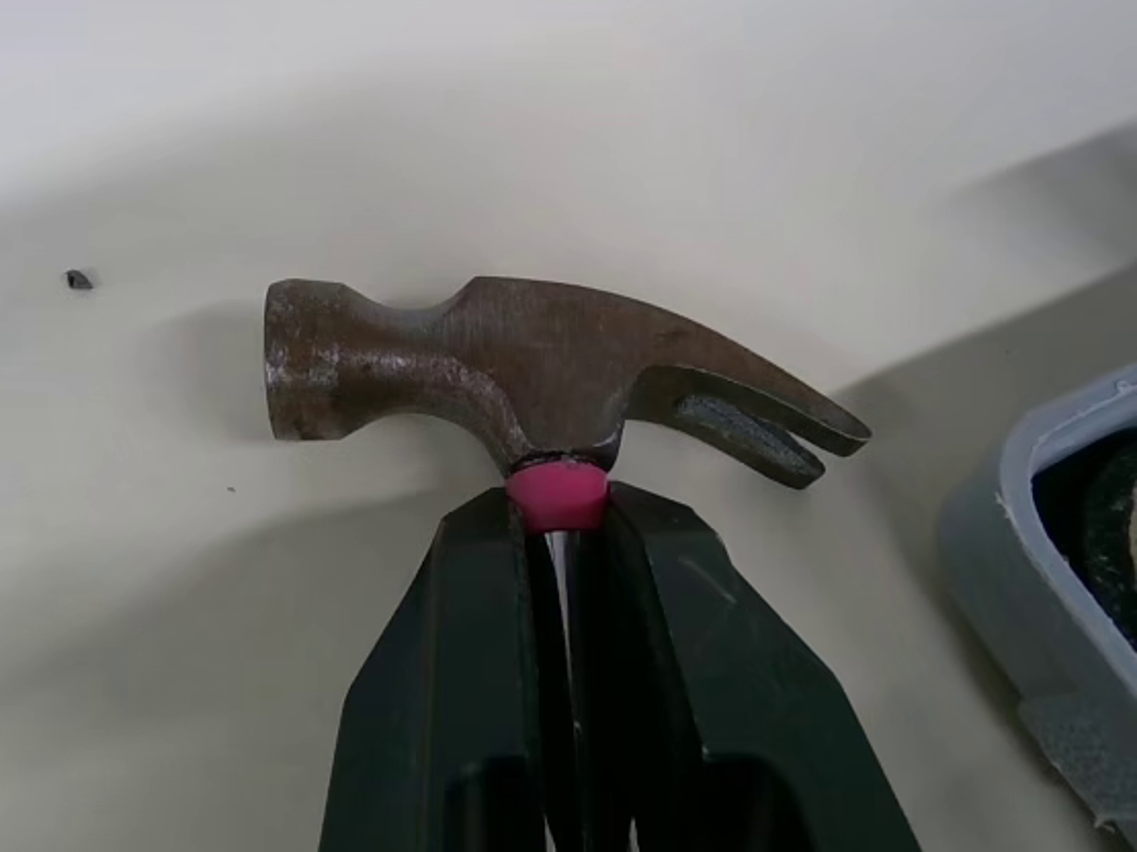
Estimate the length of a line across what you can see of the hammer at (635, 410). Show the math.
Physical size ~ 7.8 cm
Opposite edges: (267, 388), (862, 425)
Size in the image = sqrt((862 - 267)**2 + (425 - 388)**2) = 596 px
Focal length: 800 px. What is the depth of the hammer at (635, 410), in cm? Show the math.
Depth = focal length * physical size / size in the image = 800 * 7.8 / 596 = 10.5 cm
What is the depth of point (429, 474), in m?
0.114
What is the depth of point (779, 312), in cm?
12.7
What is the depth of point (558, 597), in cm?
8.7
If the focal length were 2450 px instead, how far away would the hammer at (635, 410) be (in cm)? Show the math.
Depth = focal length * physical size / size in the image = 2450 * 7.8 / 596 = 32.1 cm
